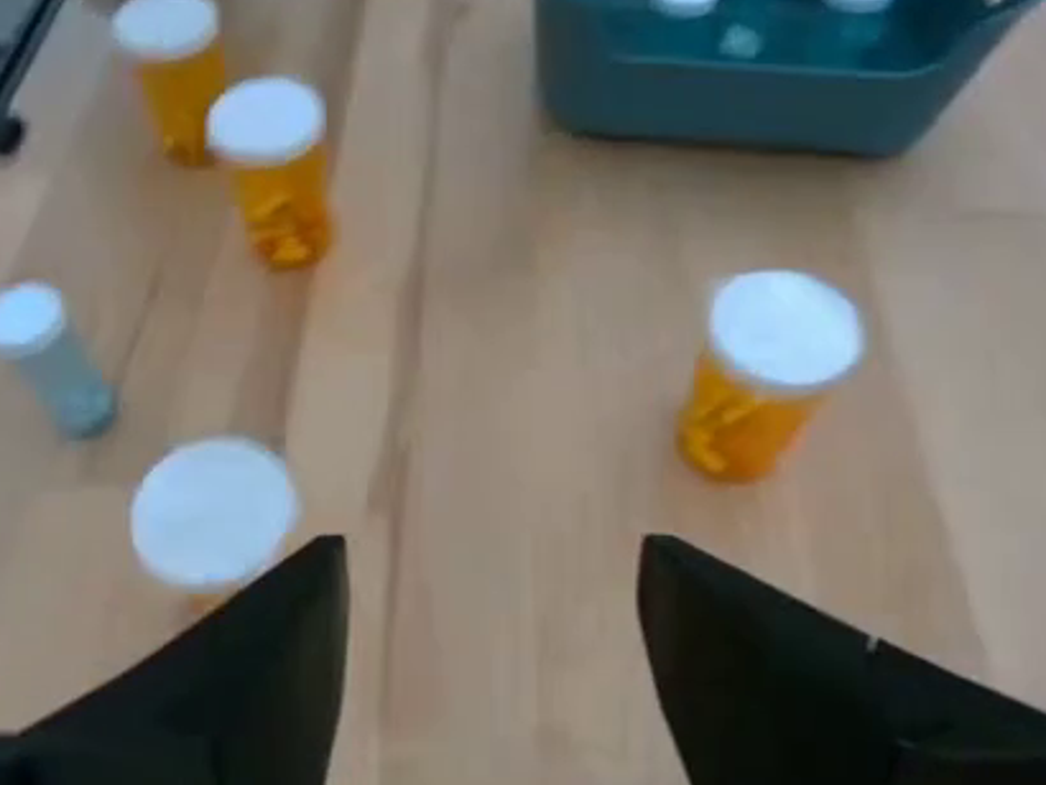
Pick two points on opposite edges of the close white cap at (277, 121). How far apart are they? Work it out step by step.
Real size ≈ 4.5 cm
Edges: (207, 121), (325, 121)
Apparent size = 325 − 207 = 118 px
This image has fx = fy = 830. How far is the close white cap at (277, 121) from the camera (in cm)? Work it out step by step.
Depth = focal length × real size ÷ apparent size = 830 × 4.5 ÷ 118 = 31.7 cm
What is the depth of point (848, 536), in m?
0.281
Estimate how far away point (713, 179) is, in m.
0.377
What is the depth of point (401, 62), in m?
0.438
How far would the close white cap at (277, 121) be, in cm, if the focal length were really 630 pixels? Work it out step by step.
Depth = focal length × real size ÷ apparent size = 630 × 4.5 ÷ 118 = 24.0 cm
